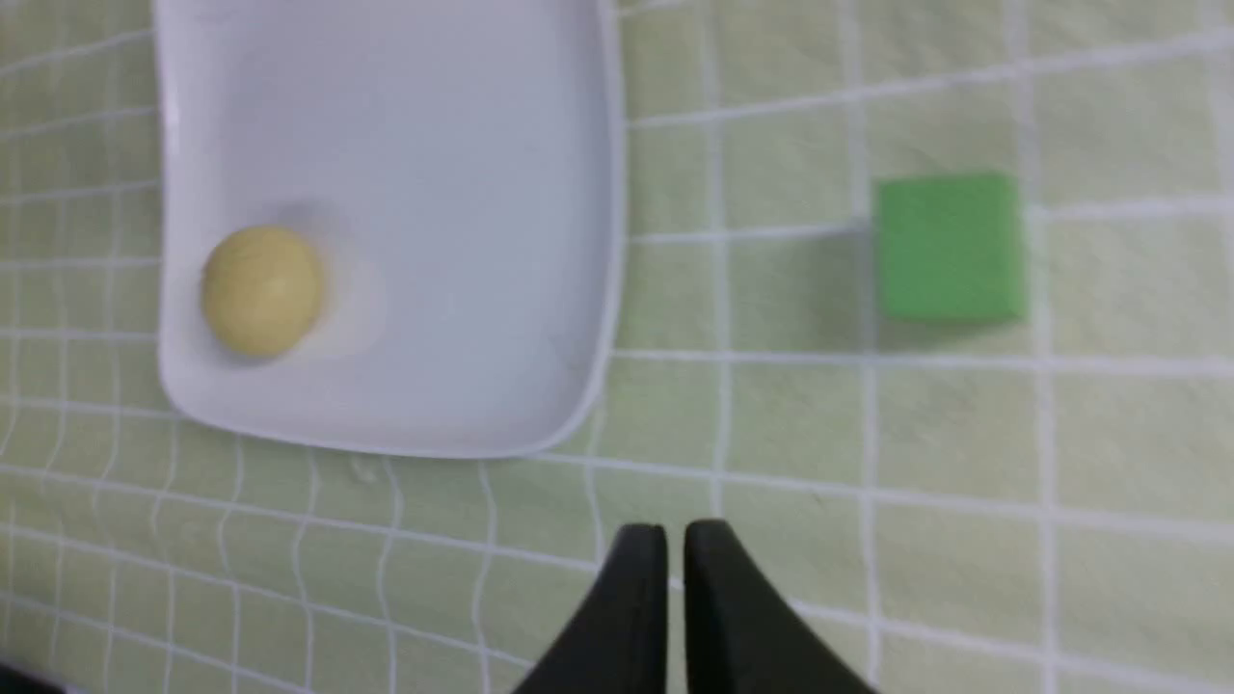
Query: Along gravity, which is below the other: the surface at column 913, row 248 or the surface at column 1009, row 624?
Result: the surface at column 1009, row 624
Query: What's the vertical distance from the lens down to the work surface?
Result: 0.270 m
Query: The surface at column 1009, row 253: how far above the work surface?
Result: 0.034 m
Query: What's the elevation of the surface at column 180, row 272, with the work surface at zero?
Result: 0.015 m
